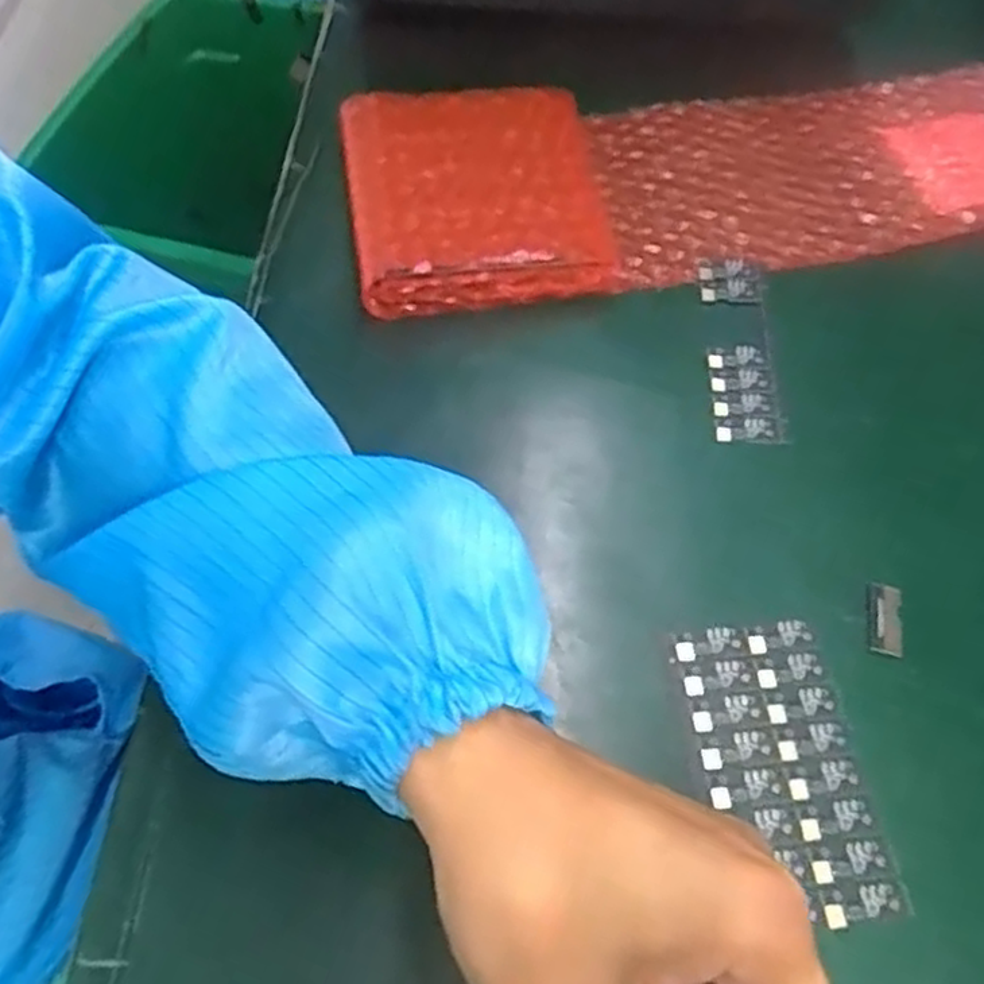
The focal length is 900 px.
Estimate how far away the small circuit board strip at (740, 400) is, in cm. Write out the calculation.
Opposite edges: (744, 344), (744, 442)
Physical size ≈ 3.9 cm
Size in the image = 442 − 344 = 98 px
Distance from the camera = focal length × physical size ÷ size in the image = 900 × 3.9 ÷ 98 = 35.8 cm
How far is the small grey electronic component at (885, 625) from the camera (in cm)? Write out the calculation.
Opposite edges: (884, 584), (886, 656)
Physical size ≈ 2.5 cm
Size in the image = √((886 − 884)² + (656 − 584)²) = 72 px
Distance from the camera = focal length × physical size ÷ size in the image = 900 × 2.5 ÷ 72 = 31.2 cm
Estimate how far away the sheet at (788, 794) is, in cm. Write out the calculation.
Opposite edges: (728, 626), (836, 931)
Physical size ≈ 10.2 cm
Size in the image = √((836 − 728)² + (931 − 626)²) = 324 px
Distance from the camera = focal length × physical size ÷ size in the image = 900 × 10.2 ÷ 324 = 28.3 cm
